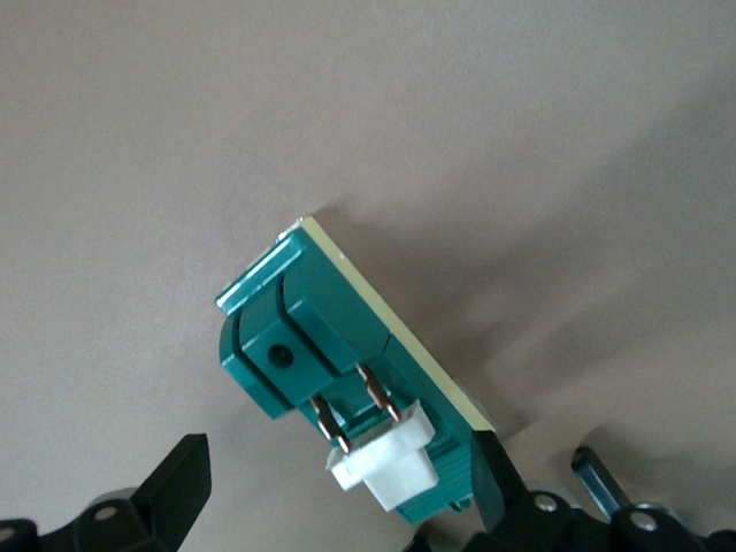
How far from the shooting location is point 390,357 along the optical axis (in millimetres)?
153

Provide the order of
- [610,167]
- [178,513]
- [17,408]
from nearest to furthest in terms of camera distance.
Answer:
[178,513] → [610,167] → [17,408]

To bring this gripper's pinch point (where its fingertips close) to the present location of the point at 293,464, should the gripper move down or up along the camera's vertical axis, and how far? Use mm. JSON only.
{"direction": "down", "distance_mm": 30}

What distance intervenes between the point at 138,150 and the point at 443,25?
0.126m

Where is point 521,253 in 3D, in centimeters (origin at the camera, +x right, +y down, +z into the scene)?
(5.5, -0.9, 16.3)

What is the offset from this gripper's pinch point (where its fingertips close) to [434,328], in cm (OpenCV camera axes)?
(3.6, -4.0, 1.5)

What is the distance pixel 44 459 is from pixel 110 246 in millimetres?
141

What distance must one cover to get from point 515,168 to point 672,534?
112mm

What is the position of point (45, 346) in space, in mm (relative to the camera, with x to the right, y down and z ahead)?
(-161, 34, 219)

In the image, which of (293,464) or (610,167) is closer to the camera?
(610,167)

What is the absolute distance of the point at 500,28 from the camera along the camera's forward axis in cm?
14.3

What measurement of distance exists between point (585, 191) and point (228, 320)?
0.134m

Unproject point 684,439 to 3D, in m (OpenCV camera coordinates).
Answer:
(0.124, 0.064, 0.175)

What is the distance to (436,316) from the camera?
0.177m

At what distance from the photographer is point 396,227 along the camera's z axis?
0.169 m

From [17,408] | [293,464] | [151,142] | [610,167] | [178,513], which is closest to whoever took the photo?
[178,513]

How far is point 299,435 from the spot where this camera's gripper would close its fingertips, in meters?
0.050

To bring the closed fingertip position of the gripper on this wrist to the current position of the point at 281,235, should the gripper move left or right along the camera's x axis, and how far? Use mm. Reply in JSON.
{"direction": "left", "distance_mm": 24}

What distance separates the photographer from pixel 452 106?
0.152m

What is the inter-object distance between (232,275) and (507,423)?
0.131 m

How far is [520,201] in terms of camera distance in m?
0.158

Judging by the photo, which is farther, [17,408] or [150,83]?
[17,408]

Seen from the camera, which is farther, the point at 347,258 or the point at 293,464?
the point at 293,464

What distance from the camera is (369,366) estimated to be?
0.149 m

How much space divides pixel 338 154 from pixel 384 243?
37 mm

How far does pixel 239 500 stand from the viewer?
22.6 centimetres

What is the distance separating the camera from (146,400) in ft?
0.711
